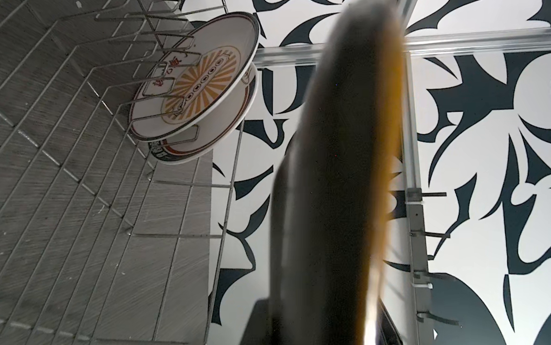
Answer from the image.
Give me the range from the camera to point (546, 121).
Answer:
64.7 cm
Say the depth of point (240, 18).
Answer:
39.4 cm
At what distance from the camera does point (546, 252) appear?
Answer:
63.2 cm
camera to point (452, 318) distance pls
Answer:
65.5 cm
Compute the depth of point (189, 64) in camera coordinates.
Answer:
43.0 cm
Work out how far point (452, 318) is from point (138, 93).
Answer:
70.9 cm
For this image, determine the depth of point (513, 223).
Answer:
64.6 cm
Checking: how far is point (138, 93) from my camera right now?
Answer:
42.7 cm
